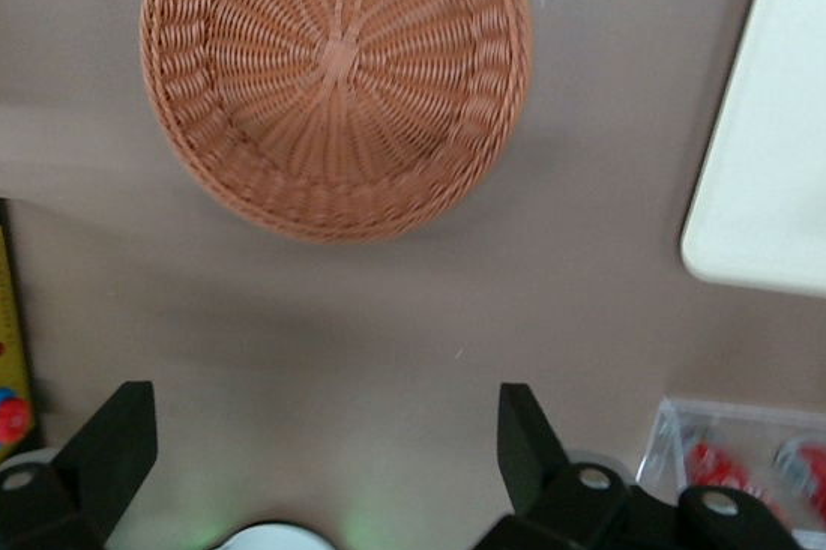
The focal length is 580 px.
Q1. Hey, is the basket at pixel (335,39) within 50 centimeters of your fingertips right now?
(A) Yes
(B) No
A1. A

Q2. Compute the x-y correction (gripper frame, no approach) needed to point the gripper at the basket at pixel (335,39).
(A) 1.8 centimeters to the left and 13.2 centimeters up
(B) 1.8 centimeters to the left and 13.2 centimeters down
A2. A

